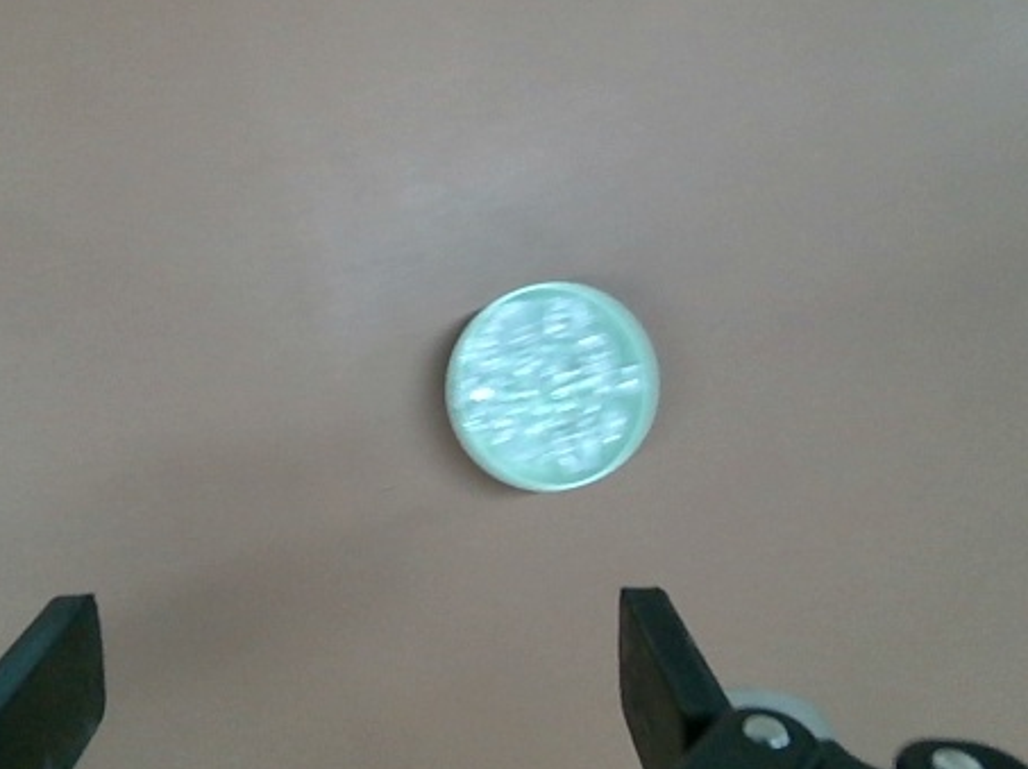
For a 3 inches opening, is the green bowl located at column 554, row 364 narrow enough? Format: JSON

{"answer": false}

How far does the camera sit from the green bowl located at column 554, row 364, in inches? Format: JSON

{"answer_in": 23.2}

